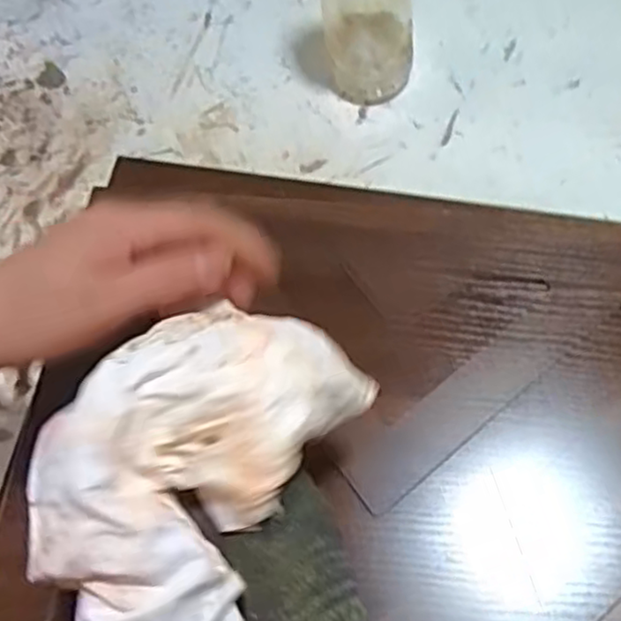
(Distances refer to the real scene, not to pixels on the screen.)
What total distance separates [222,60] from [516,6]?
235 millimetres

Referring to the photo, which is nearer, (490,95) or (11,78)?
(490,95)

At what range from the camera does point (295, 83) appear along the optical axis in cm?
57.6

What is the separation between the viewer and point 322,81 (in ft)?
1.875

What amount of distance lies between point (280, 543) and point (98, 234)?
0.152 m

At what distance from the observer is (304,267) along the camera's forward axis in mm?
457

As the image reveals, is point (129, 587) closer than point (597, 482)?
Yes

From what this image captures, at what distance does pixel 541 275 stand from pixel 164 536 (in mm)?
278

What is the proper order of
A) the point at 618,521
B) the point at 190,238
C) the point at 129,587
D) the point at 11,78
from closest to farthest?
the point at 129,587, the point at 190,238, the point at 618,521, the point at 11,78

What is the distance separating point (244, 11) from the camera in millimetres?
619

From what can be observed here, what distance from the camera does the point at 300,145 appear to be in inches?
21.65

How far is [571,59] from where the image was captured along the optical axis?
550 mm

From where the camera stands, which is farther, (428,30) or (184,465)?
(428,30)

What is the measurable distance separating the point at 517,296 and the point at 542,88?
203 millimetres

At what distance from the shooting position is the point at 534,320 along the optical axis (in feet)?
1.374

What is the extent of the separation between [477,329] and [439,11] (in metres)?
0.292

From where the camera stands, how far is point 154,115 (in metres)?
0.581

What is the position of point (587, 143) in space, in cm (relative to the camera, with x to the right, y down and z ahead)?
(20.7, -12.1, 51.8)

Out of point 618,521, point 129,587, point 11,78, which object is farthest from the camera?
point 11,78

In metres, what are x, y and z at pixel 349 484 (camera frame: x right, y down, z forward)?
(0.023, 0.101, 0.390)

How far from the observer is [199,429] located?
10.70 inches

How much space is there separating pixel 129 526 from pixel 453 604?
0.622 feet

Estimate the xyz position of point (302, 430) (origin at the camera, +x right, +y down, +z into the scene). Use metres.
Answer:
(-0.002, 0.047, 0.266)
